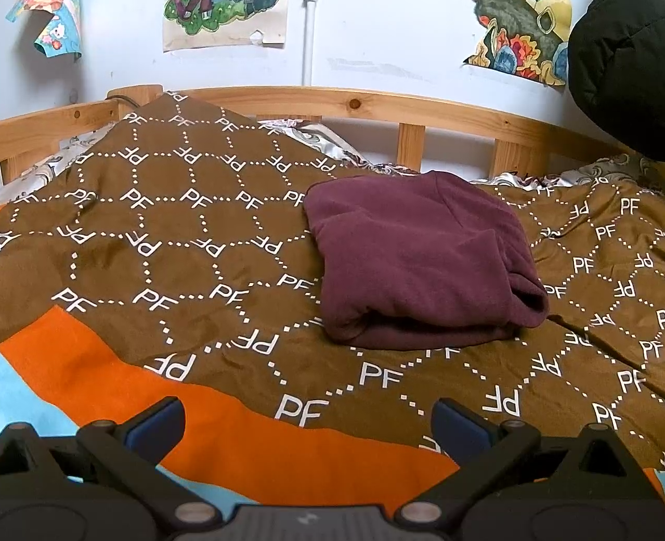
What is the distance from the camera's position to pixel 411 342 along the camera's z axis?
12.45 inches

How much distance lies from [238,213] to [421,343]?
273 mm

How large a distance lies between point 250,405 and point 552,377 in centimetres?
25.1

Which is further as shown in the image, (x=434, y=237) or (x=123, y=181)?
(x=123, y=181)

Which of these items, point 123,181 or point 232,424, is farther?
point 123,181

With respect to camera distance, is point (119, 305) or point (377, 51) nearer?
point (119, 305)

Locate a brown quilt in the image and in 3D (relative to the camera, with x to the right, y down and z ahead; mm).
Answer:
(200, 236), at (-145, -39, 406)

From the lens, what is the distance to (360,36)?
0.661m

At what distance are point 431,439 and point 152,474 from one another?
0.211m

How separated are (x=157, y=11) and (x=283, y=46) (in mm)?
297

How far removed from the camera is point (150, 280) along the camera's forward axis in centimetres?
32.5

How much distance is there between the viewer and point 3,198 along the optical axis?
0.321 metres

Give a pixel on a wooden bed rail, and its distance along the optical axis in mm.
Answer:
(408, 110), 657 mm

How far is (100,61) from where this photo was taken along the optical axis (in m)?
0.673

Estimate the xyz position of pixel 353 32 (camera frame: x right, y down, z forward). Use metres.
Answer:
(0.048, -0.473, 0.658)

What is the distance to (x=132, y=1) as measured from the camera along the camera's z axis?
0.612 meters

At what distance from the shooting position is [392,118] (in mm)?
665

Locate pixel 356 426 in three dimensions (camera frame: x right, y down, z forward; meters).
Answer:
(0.017, 0.103, 0.241)

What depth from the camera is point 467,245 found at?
32.3 centimetres
